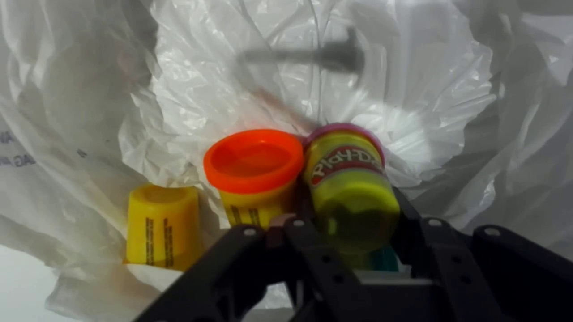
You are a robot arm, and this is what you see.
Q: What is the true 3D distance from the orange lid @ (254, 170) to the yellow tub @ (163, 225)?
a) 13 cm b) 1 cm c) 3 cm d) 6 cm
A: d) 6 cm
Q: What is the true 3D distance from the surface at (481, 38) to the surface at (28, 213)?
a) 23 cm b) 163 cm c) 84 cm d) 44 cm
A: a) 23 cm
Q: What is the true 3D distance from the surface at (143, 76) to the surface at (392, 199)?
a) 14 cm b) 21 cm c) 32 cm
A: a) 14 cm
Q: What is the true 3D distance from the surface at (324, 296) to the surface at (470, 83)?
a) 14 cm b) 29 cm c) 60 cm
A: a) 14 cm
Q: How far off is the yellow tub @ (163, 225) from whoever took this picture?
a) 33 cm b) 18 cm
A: b) 18 cm
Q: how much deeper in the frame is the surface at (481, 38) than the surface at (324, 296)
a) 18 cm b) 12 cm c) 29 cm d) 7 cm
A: d) 7 cm
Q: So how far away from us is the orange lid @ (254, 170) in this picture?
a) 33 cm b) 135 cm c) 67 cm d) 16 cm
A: d) 16 cm
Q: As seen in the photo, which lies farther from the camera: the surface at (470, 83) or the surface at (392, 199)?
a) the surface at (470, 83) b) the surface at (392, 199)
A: a) the surface at (470, 83)
